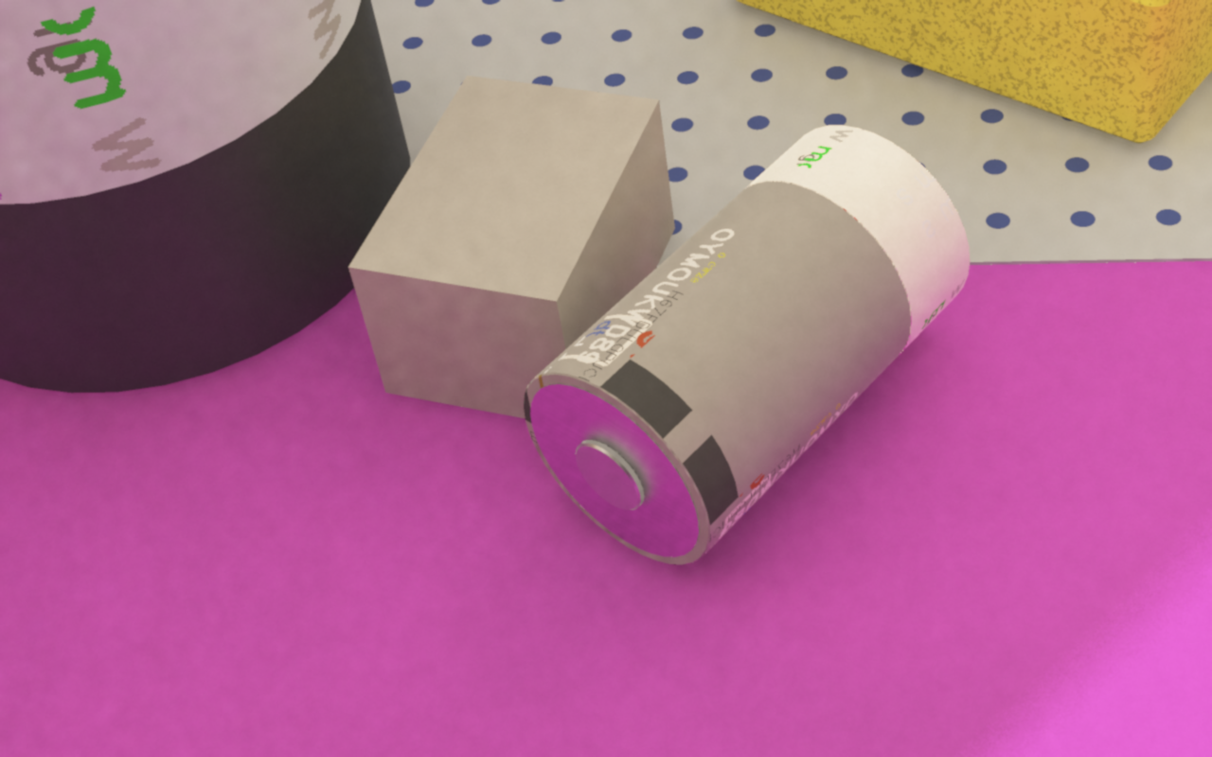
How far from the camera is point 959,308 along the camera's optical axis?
0.293 metres

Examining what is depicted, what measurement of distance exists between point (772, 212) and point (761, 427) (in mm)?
32

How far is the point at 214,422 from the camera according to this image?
0.966ft

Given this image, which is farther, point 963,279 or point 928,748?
point 963,279

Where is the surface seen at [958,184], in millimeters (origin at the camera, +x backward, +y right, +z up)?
(-311, 58, 32)

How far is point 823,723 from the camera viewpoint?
244mm

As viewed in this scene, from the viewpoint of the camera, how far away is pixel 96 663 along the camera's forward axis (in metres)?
0.265

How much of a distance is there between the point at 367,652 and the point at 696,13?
14.8 cm

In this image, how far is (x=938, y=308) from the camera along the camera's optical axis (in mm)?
275

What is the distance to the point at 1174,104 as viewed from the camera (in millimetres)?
312

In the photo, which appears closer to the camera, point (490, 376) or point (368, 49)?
point (490, 376)

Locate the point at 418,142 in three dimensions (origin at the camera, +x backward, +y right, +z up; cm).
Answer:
(-33.5, -3.3, 4.2)

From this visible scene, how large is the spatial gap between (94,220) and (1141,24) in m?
0.161

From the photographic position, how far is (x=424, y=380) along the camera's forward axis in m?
0.288

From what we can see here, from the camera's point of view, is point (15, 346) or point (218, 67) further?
point (15, 346)

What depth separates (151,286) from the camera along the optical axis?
0.286m

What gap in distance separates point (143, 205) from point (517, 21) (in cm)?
10.5

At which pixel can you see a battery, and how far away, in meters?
(748, 343), 0.250 meters
